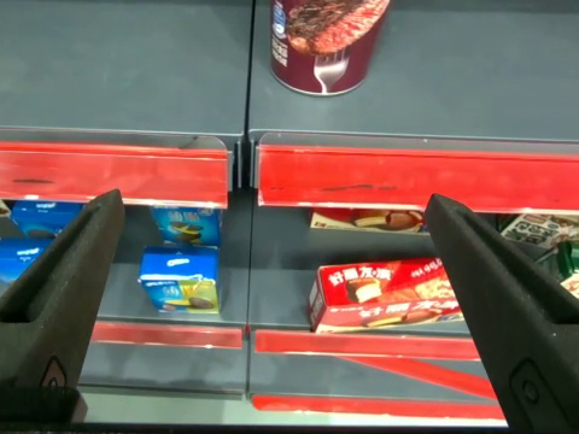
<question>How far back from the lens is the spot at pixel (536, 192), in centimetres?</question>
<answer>25 centimetres</answer>
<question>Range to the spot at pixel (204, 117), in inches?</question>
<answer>10 inches</answer>
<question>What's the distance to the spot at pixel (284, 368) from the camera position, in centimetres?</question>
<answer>81 centimetres</answer>
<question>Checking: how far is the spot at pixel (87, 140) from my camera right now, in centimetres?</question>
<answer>25 centimetres</answer>
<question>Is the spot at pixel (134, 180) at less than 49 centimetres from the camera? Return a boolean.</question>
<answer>True</answer>
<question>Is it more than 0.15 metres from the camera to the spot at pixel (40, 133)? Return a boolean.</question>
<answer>True</answer>
